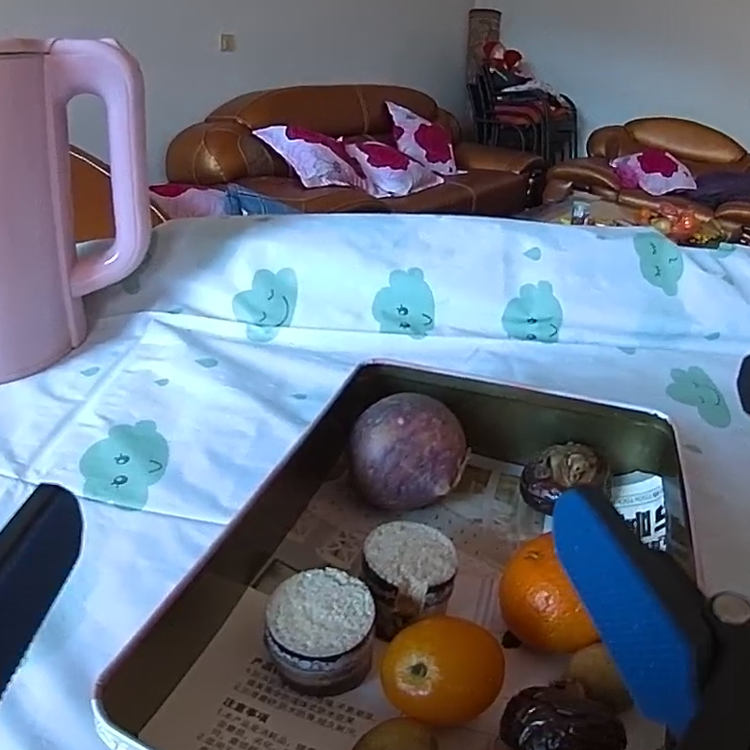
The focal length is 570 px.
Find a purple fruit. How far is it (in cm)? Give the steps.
Location: (406, 447)
Edges: (350, 465), (465, 436)
Size in the image = sqrt((465 - 350)^2 + (465 - 436)^2) = 119 px
Real size ≈ 4.8 cm
Depth = focal length * real size / size in the image = 570 * 4.8 / 119 = 23.0 cm
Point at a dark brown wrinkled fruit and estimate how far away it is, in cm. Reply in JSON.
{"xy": [566, 733], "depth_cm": 10.7}
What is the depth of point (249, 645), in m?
0.172
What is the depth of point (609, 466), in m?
0.228
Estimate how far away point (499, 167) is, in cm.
317.6
